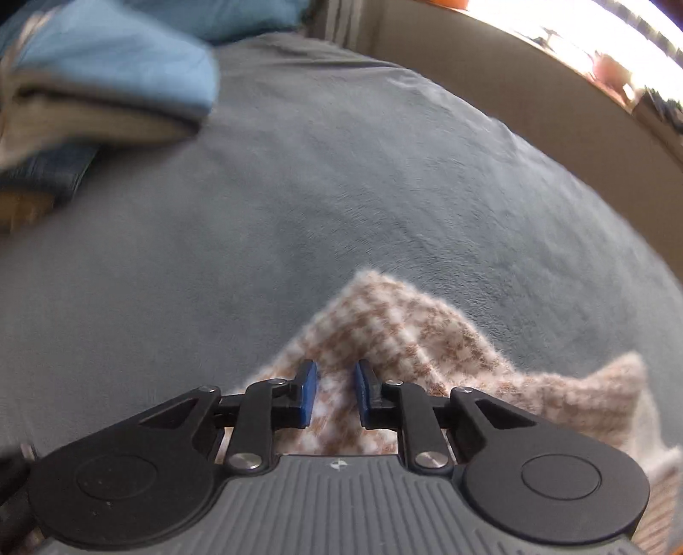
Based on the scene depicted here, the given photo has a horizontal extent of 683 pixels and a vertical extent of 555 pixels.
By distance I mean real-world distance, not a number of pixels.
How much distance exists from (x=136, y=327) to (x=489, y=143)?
0.468 metres

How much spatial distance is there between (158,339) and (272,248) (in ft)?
0.334

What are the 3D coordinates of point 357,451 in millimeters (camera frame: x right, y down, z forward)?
(7, 69, 124)

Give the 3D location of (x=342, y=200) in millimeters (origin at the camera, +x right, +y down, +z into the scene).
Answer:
(3, -76, 264)

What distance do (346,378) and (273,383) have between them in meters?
0.048

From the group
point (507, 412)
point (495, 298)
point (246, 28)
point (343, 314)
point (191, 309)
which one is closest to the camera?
point (507, 412)

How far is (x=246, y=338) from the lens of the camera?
18.4 cm

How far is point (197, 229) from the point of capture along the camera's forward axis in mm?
224

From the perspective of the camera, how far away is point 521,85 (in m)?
0.851

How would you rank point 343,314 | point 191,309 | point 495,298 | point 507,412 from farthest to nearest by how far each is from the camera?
point 495,298 > point 191,309 > point 343,314 > point 507,412

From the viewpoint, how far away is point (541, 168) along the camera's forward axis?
1.264ft

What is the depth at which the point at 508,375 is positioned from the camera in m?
0.146

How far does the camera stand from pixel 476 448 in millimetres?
66

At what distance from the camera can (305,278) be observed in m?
0.214

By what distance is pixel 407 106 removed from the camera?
1.323 ft

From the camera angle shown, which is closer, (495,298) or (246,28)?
(495,298)

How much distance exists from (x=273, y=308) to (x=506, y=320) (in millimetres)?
172

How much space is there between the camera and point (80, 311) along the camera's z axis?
0.170 meters

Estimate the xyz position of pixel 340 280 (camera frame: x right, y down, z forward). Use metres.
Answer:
(0.001, -0.006, 0.218)

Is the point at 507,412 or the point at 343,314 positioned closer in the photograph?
the point at 507,412

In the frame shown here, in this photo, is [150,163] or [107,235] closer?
[107,235]

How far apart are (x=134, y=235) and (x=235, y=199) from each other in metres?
0.090

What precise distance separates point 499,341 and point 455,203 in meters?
0.144
